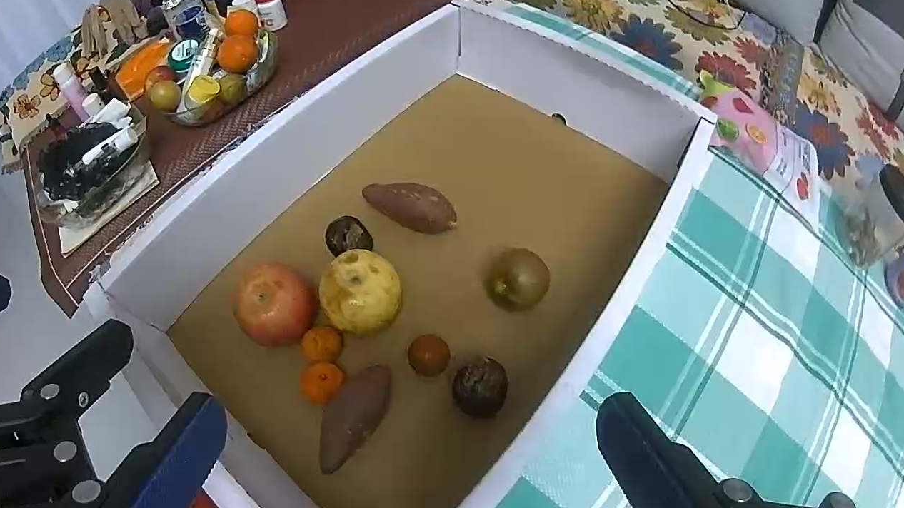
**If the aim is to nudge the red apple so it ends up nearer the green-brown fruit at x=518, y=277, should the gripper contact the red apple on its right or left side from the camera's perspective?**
Left

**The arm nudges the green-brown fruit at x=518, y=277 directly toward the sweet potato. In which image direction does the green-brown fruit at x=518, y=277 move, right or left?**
Left

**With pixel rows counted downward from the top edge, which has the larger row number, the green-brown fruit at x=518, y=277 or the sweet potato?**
The sweet potato

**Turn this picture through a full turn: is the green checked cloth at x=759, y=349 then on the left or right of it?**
Right

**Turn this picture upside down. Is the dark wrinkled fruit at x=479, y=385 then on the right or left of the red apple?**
Left

